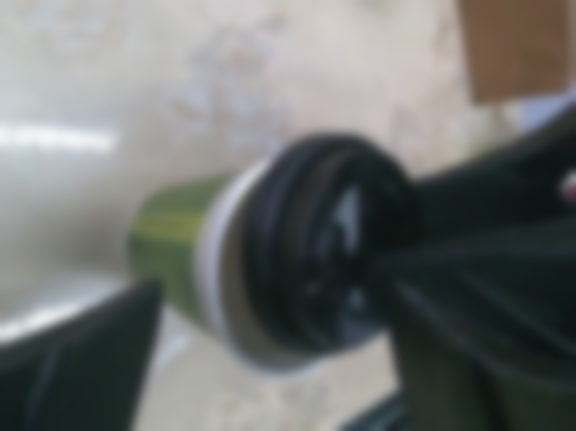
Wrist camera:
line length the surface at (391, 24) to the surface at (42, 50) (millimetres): 306
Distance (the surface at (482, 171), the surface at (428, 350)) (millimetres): 112
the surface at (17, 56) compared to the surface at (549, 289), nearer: surface at (549, 289)
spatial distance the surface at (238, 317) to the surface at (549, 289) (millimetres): 106
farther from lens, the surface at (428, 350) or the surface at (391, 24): surface at (391, 24)
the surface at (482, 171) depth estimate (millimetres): 183
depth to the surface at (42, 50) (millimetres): 190
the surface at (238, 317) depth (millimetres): 135
